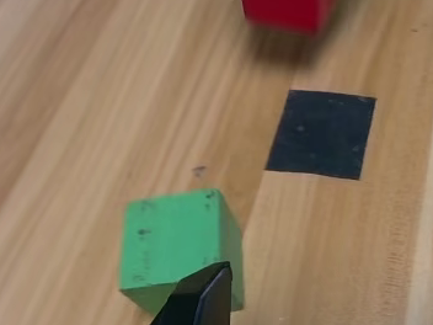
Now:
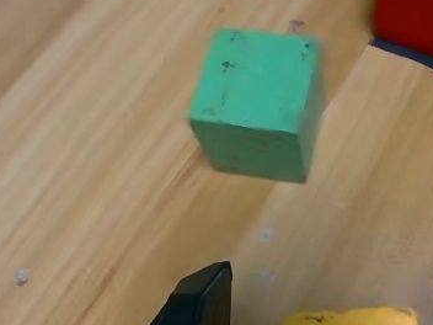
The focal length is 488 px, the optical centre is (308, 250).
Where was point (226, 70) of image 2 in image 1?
[143, 237]
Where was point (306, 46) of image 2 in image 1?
[208, 197]
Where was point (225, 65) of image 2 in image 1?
[141, 233]
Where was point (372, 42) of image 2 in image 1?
[267, 166]
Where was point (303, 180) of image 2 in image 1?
[240, 307]
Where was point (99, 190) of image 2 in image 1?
out of view
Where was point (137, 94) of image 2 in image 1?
[70, 272]
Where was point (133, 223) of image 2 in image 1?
out of view
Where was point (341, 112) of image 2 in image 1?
[257, 235]
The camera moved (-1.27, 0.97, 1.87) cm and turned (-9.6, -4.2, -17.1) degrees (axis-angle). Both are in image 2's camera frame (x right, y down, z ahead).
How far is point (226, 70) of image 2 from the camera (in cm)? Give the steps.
Same point in image 1: (143, 237)
Lens distortion: small
Without the rotation = (143, 237) rotated by (9.6, 4.2, 17.1) degrees = (201, 113)
Parallax in y = 113 − 70 = 43 px
Pixels from centre = 113 − 250 = -137 px
Depth = (focal length × move down − pixels from centre × move ahead) ÷ parallax = (488 × 0.97 − (-137) × 1.87) ÷ 43 = (473.36 − (-256.19)) ÷ 43 = 729.55 ÷ 43 = 17.0 cm
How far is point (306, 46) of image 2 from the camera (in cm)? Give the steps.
Same point in image 1: (208, 197)
Lens distortion: small
Without the rotation = (208, 197) rotated by (9.6, 4.2, 17.1) degrees = (274, 91)
Parallax in y = 91 − 46 = 45 px
Pixels from centre = 91 − 250 = -159 px
Depth = (focal length × move down − pixels from centre × move ahead) ÷ parallax = (488 × 0.97 − (-159) × 1.87) ÷ 45 = (473.36 − (-297.33)) ÷ 45 = 770.69 ÷ 45 = 17.1 cm
